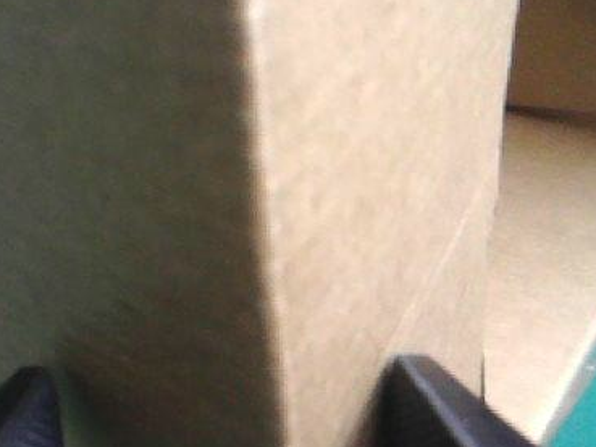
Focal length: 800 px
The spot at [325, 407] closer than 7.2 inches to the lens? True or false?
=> True
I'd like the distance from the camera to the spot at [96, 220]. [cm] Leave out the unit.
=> 8.9
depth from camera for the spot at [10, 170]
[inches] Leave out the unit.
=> 3.8
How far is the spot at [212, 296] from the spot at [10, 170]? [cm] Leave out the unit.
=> 3.4
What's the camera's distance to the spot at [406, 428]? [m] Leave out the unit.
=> 0.109
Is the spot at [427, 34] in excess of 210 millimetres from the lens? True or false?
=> False
